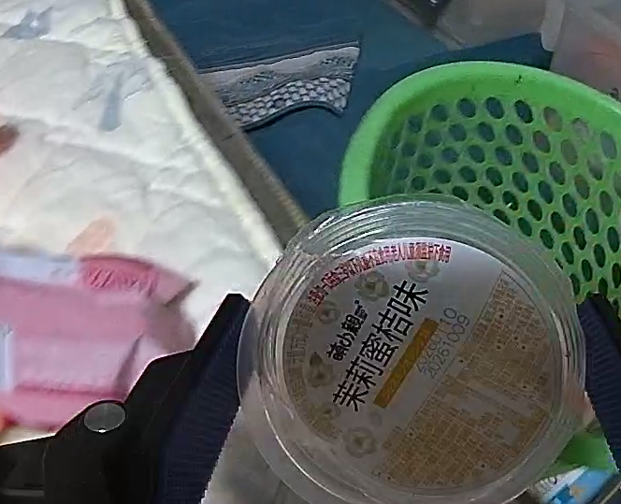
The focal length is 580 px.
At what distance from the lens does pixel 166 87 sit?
32.3 centimetres

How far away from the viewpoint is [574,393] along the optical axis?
3.80 inches

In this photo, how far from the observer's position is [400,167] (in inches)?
14.23

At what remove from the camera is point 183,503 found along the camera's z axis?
3.09 inches

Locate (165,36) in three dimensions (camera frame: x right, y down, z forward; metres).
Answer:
(-0.110, -0.151, 0.390)

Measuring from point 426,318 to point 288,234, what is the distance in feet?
0.595

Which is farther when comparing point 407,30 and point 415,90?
point 407,30

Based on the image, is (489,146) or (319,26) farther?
(319,26)

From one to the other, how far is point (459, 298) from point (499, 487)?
0.039m

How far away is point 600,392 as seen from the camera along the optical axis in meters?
0.091

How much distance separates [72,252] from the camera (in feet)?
0.824

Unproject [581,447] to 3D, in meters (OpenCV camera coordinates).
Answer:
(0.103, 0.082, 0.202)

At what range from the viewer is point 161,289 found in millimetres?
221

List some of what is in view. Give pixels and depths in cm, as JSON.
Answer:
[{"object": "green basket", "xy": [564, 176], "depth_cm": 39.9}]

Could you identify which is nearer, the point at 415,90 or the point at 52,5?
the point at 415,90

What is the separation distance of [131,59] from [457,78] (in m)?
0.209

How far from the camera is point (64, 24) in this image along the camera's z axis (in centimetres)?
36.6

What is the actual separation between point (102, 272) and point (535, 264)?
0.162 m
